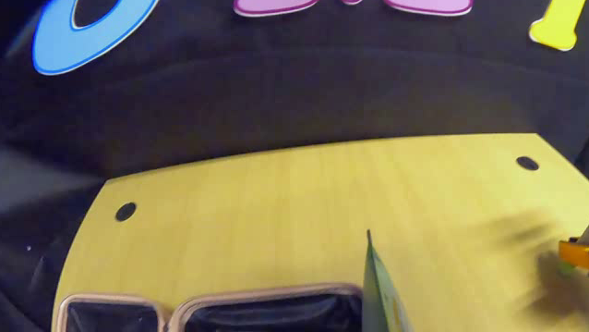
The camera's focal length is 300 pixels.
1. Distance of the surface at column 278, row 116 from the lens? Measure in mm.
554 mm.
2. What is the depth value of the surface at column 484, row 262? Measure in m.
The camera is 0.331 m from the surface at column 484, row 262.
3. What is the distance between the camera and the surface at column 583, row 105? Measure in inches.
18.4 in, roughly.
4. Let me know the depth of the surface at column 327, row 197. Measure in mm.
It's about 498 mm away.
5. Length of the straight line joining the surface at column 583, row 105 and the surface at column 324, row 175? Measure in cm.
I get 68.4 cm.
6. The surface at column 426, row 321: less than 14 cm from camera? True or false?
False.
